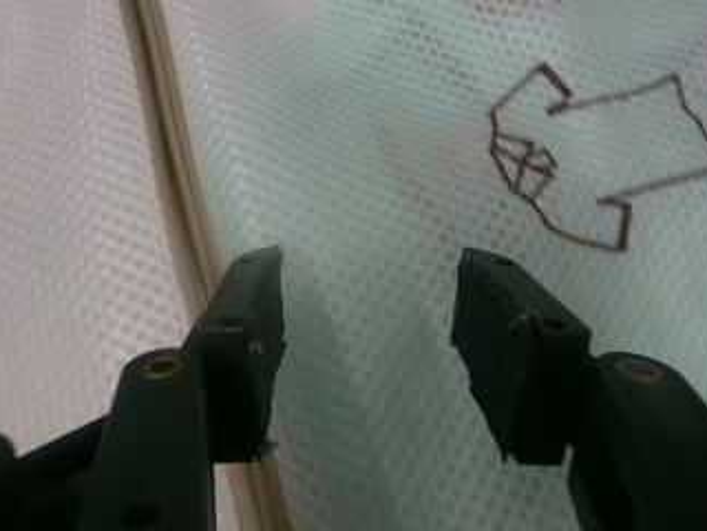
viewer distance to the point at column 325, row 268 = 0.14m.
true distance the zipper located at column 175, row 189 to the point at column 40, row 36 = 0.08m.
